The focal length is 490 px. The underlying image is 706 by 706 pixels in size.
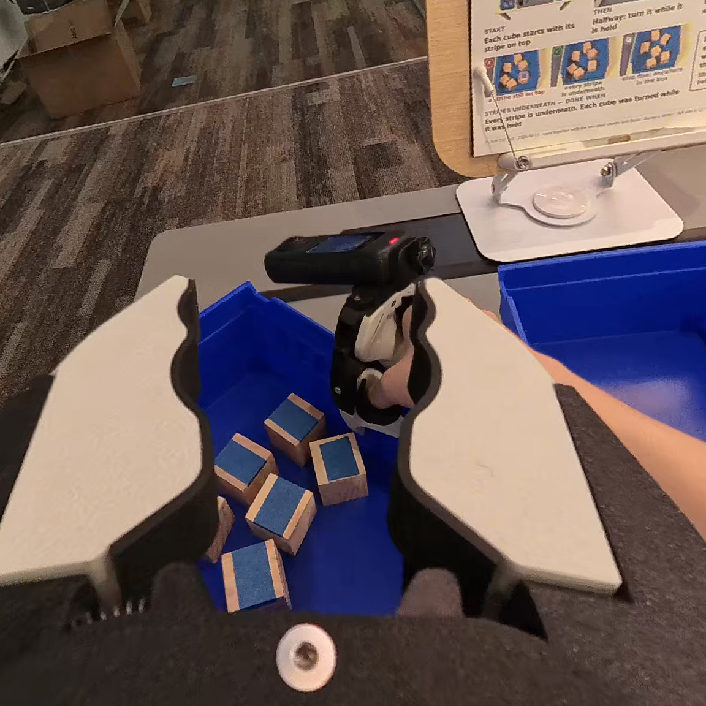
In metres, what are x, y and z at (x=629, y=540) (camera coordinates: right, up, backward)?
(0.036, -0.024, -0.071)

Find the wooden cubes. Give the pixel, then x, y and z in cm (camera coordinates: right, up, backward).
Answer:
(280,513), at (-5.7, -11.9, -38.3)

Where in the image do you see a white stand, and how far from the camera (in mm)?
(570, 214), 601 mm

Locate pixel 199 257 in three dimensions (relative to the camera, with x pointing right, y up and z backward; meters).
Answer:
(-0.212, 0.135, -0.649)

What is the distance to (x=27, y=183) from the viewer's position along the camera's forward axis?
92.53 inches

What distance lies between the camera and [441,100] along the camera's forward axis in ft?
1.471

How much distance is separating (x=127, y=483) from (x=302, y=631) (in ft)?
0.109

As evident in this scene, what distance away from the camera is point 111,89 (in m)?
2.797

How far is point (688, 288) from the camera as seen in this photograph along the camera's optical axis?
0.460 metres

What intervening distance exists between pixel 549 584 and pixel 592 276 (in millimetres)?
435

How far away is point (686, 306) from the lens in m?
0.477

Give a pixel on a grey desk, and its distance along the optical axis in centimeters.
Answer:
[214, 260], 64.0 centimeters

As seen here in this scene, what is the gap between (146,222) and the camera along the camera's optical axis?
198.4 cm

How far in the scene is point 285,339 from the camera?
471mm

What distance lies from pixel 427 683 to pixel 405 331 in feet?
1.057

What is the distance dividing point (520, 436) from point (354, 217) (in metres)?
0.616

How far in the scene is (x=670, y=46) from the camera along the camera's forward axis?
16.81 inches
